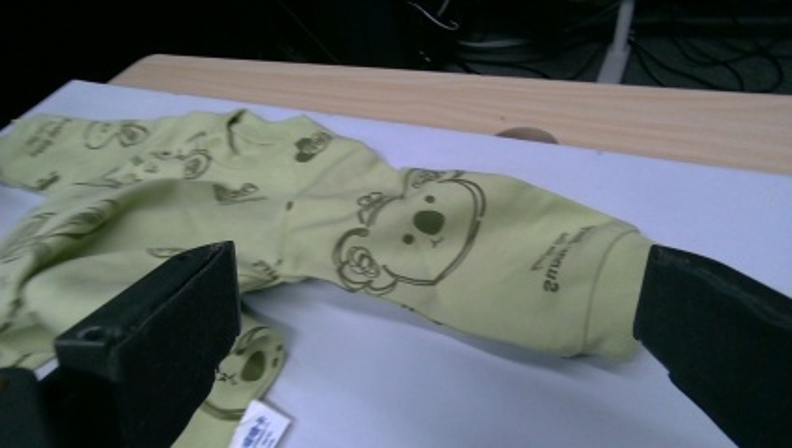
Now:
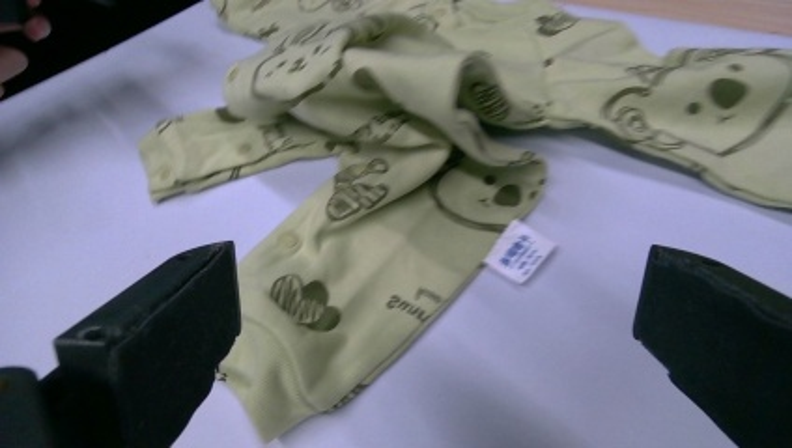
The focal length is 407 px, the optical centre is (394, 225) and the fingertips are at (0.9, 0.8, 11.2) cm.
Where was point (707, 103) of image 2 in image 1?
[417, 233]
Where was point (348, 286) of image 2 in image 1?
out of view
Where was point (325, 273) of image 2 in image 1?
out of view
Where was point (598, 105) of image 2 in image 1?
[327, 251]
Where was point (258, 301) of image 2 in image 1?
out of view
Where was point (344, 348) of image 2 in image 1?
out of view
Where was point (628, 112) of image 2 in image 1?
[356, 252]
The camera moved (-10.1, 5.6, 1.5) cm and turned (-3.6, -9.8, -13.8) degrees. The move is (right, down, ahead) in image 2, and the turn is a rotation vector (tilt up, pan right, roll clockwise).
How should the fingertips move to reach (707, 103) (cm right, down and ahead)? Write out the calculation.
Match in image 1: (417, 233)
Lens distortion: small
Corrected for the turn = (417, 233) rotated by (3.6, 9.8, 13.8) degrees = (488, 221)
Shift in x = 488 - 707 = -219 px
Pixels from centre = 488 - 394 = 94 px
Depth = (focal length × move right - pixels from centre × move ahead) / shift = (407 × (-10.1) - 94 × 1.5) / (-219) = (-4110.7 - 141) / (-219) = -4251.7 / (-219) = 19.4 cm
Right of the camera ≈ 15.1 cm
Down from the camera ≈ -5.9 cm
From the fingertips = (right, down, depth) - fingertips = (15.1, -5.9, 19.4) - (0.9, 0.8, 11.2) = (14.2, -6.7, 8.2) cm
Is that point where the fingertips would close? no
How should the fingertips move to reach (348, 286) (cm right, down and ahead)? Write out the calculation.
Match in image 1: out of view, so can't triangulate
Depth ≈ 17.4 cm
Right of the camera = (x - centre x) × depth / focal length = (348 - 394) × 17.4 / 407 = -2.0 cm
Down from the camera = (y - centre y) × depth / focal length = (286 - 225) × 17.4 / 407 = 2.6 cm
From the fingertips = (right, down, depth) - fingertips = (-2.0, 2.6, 17.4) - (0.9, 0.8, 11.2) = (-2.9, 1.8, 6.2) cm
Is that point where the fingertips would close? no
